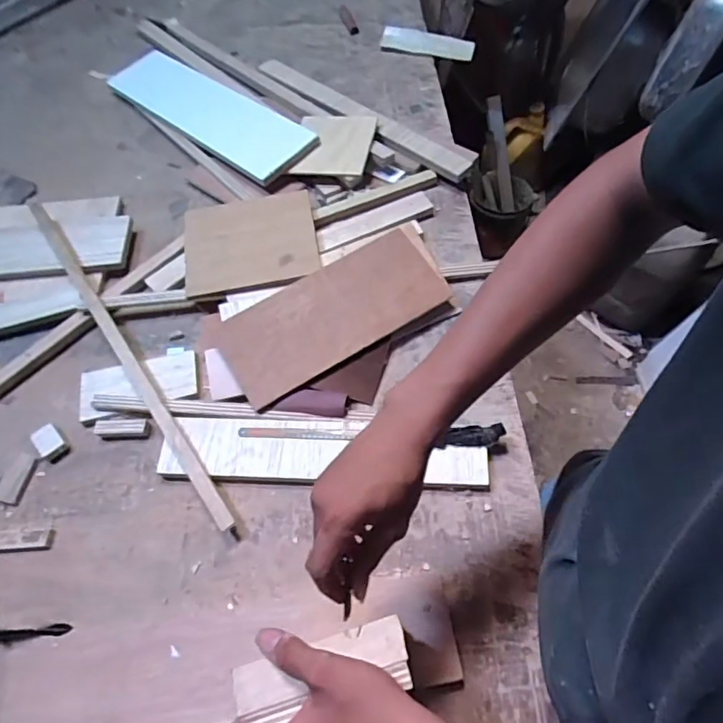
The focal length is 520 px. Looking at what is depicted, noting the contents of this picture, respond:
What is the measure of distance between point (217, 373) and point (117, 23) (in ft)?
3.999

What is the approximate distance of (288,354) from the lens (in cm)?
69.6

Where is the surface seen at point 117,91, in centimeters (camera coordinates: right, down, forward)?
(-55.2, -61.1, 117.9)

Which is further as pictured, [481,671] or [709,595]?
[481,671]

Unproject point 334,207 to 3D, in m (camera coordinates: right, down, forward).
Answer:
(-0.045, -0.260, 0.882)

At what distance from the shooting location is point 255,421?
26.45 inches

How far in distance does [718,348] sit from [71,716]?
0.644 metres

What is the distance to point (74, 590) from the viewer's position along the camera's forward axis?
23.52 inches

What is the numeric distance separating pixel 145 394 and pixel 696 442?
0.622m

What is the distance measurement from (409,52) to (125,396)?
0.956m

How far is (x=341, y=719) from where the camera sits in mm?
336

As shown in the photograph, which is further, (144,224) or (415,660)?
(144,224)

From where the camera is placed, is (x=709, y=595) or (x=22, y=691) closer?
(x=709, y=595)

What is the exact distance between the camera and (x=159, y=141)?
1043 mm

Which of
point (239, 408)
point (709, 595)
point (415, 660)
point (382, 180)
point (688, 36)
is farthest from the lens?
point (688, 36)

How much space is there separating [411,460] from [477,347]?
0.318ft

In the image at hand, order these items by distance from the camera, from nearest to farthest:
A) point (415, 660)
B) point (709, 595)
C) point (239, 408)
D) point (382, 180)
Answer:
point (709, 595)
point (415, 660)
point (239, 408)
point (382, 180)

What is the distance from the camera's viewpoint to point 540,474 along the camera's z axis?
1.436 metres

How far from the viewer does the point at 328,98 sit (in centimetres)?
102.2

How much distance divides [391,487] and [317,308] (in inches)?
15.09

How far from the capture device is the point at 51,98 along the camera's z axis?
1.221m

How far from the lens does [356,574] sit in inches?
15.37

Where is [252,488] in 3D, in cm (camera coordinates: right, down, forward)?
(-13.4, 15.6, 64.1)
